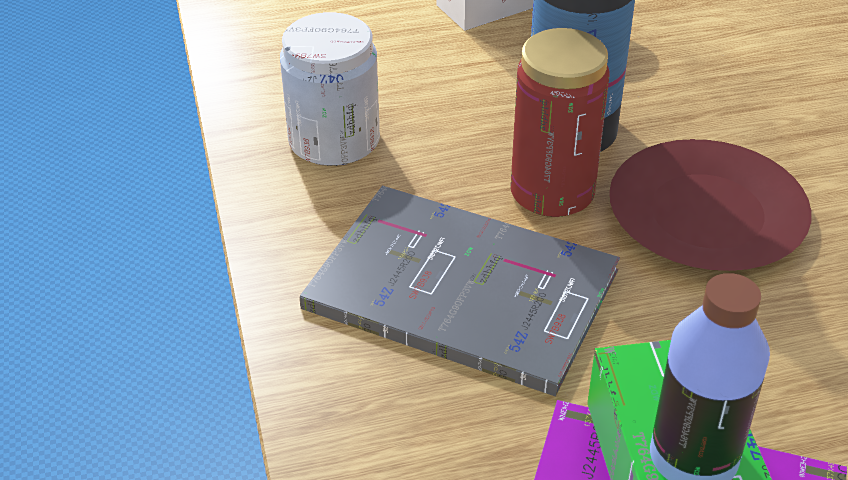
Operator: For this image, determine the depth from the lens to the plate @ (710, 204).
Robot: Roughly 42.5 inches from the viewpoint.
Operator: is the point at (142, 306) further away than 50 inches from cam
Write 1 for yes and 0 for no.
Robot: 1
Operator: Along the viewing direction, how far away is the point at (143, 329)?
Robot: It's roughly 80.5 inches from the lens.
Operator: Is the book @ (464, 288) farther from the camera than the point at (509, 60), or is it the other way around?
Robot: It's the point at (509, 60).
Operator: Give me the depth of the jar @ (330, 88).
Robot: Around 41.7 inches.
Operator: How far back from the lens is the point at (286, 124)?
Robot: Approximately 44.6 inches.
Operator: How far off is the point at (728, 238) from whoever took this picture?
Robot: 41.3 inches from the camera.
